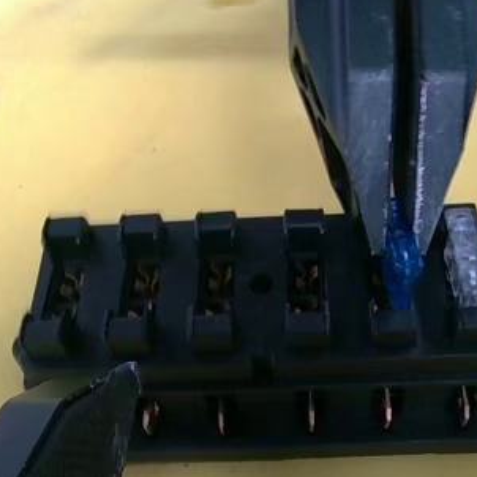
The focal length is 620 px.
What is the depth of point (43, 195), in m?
0.16
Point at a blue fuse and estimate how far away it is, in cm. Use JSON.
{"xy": [403, 256], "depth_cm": 10.5}
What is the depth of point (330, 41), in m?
0.10
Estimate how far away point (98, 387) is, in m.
0.08
